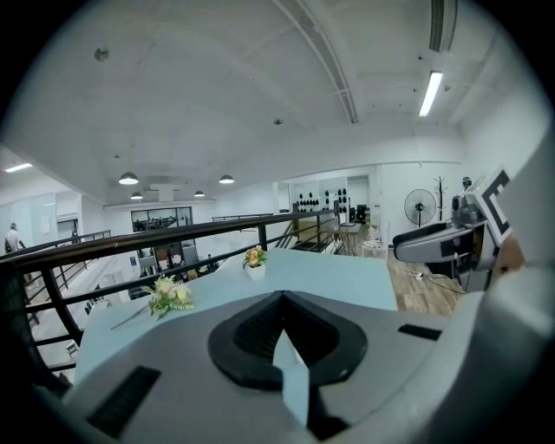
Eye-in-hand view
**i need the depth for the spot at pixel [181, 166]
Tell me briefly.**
Roughly 4.14 m.

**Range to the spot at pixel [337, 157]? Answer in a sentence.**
The spot at pixel [337, 157] sits about 3.08 m away.

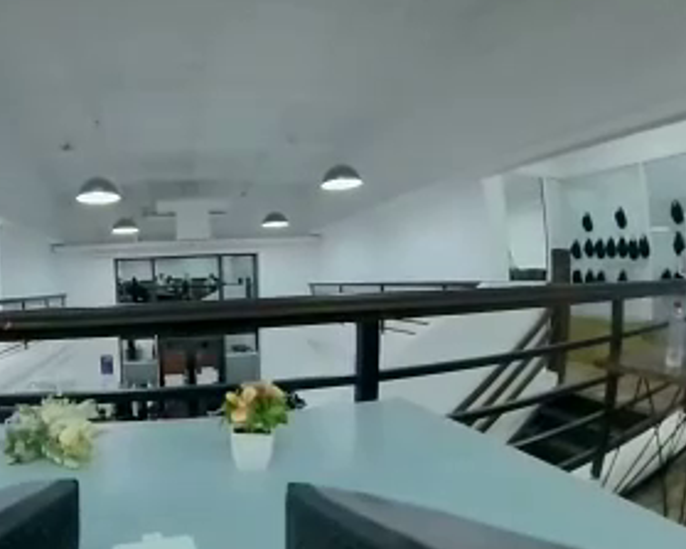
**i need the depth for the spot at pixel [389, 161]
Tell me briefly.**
Roughly 5.23 m.

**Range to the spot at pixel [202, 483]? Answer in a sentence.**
The spot at pixel [202, 483] sits about 0.47 m away.

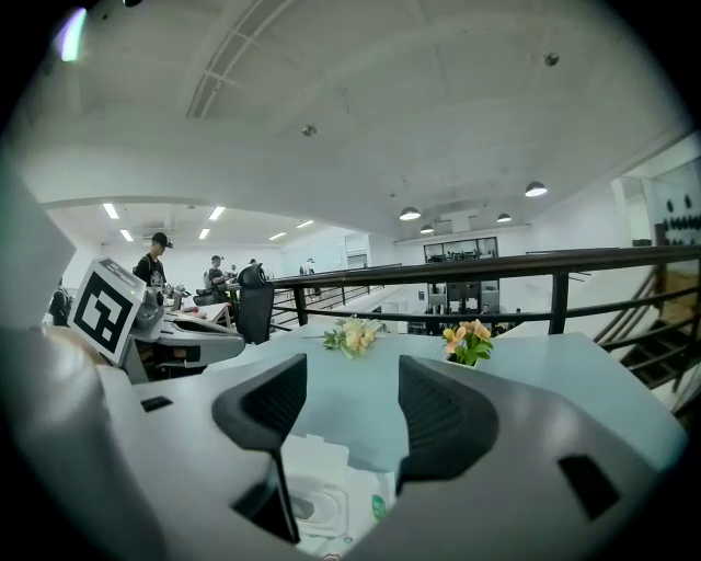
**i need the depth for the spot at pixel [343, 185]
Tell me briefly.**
Roughly 3.74 m.

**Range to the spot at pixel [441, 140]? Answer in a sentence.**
The spot at pixel [441, 140] sits about 2.51 m away.

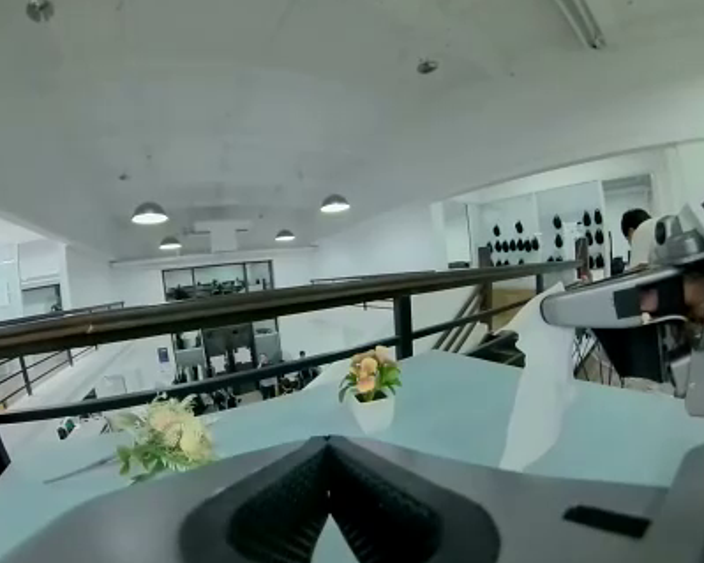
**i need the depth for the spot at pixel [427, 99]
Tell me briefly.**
Roughly 3.42 m.

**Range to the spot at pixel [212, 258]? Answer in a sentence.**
The spot at pixel [212, 258] sits about 5.81 m away.

